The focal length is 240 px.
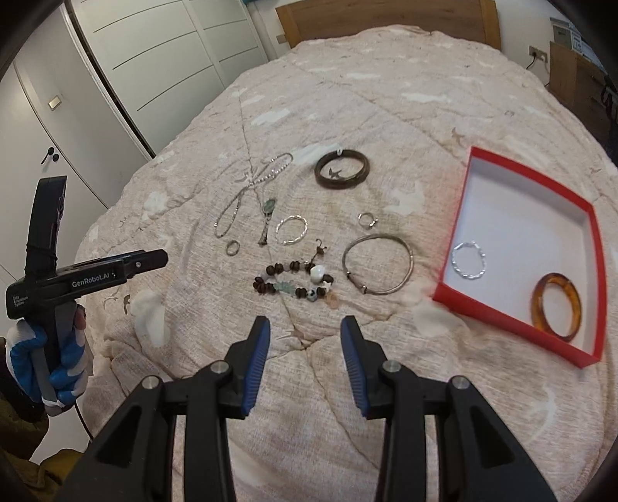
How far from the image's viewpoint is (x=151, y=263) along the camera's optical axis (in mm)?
191

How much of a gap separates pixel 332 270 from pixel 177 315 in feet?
0.626

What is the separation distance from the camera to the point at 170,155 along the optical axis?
0.558m

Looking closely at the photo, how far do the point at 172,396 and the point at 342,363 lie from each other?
5.35 inches

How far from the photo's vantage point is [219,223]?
0.317 metres

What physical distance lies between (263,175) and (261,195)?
1.79 inches

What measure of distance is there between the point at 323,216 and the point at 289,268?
0.236 feet

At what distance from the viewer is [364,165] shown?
0.926 feet

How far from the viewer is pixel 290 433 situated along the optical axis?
0.150 meters

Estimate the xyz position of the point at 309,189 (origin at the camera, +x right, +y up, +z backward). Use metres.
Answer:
(0.004, 0.090, -0.295)

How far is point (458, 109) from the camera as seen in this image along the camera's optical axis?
0.341m

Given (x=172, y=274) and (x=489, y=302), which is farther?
(x=172, y=274)

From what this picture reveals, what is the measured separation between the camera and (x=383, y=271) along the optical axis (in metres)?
0.209

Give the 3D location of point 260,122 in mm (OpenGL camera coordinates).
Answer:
(-107, 325, -484)

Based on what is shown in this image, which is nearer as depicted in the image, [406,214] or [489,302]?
[489,302]

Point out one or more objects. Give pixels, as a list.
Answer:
- thin silver bangle [379,268]
- beaded bracelet [295,284]
- wooden headboard [386,17]
- red box [506,311]
- silver bracelet [469,265]
- amber bangle [556,306]

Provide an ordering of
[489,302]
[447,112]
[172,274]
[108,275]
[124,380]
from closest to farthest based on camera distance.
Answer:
[108,275] < [489,302] < [124,380] < [172,274] < [447,112]

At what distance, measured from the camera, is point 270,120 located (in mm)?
471
